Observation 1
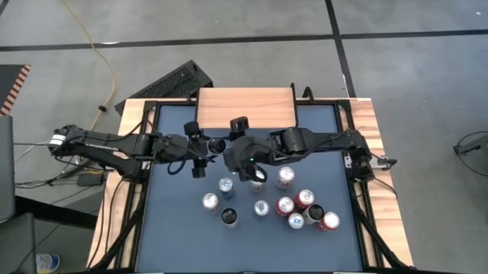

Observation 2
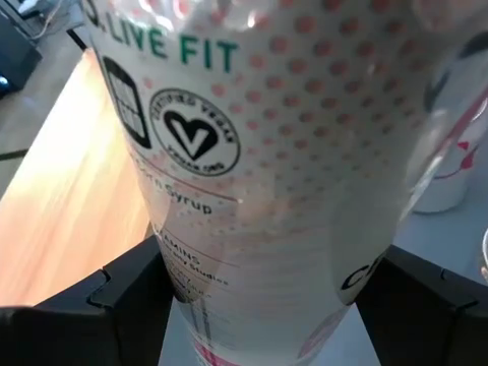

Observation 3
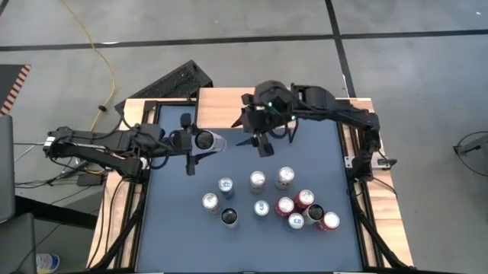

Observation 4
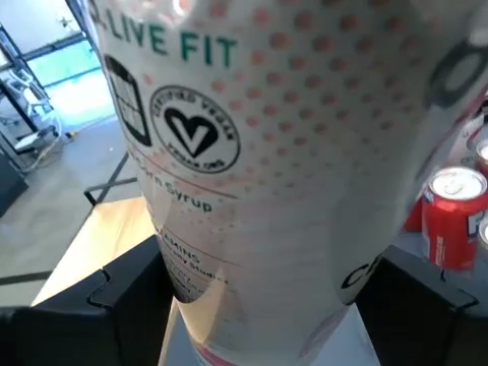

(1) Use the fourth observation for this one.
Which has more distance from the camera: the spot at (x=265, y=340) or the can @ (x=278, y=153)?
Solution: the spot at (x=265, y=340)
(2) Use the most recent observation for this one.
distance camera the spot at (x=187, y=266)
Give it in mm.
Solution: 67 millimetres
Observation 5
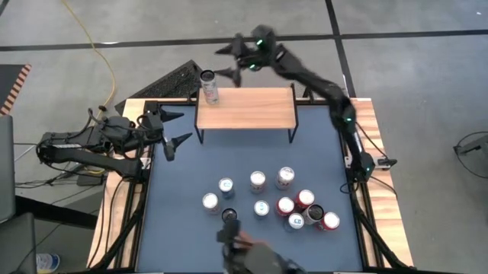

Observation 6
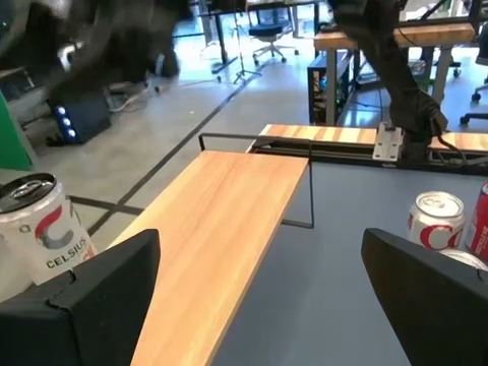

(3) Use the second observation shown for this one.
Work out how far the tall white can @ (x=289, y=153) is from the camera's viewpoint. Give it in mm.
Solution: 43 millimetres
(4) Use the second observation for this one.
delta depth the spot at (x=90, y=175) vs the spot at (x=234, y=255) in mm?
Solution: 229 millimetres
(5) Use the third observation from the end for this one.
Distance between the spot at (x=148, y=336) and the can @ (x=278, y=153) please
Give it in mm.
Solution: 58 millimetres
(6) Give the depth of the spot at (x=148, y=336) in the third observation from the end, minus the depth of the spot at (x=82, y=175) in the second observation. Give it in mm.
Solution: -215 millimetres
